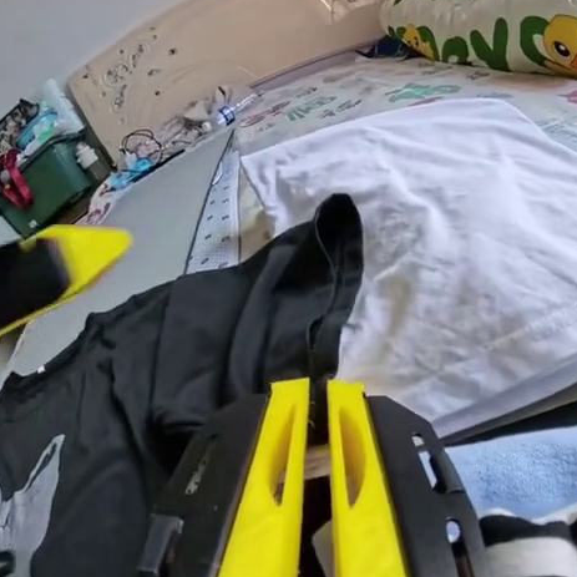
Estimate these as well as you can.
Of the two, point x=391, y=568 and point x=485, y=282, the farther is point x=485, y=282.
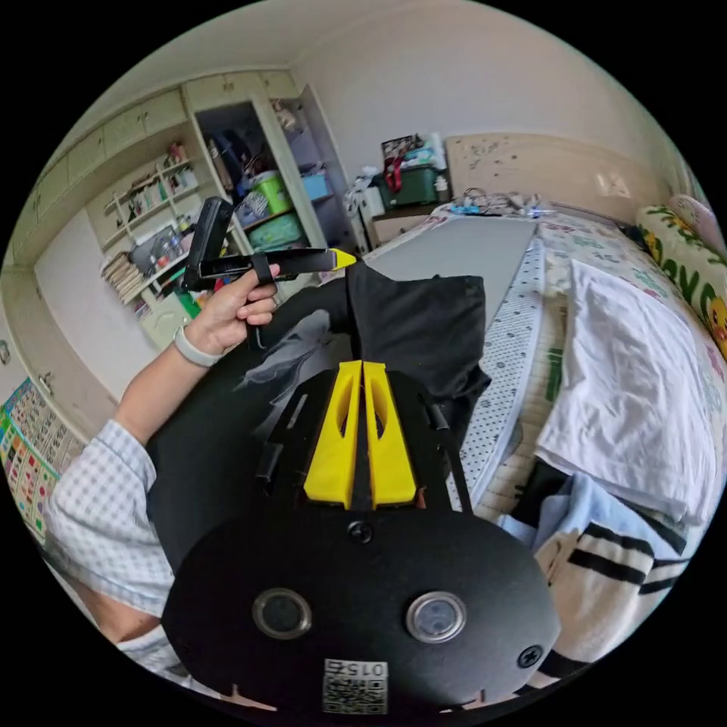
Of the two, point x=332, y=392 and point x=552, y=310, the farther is point x=552, y=310.
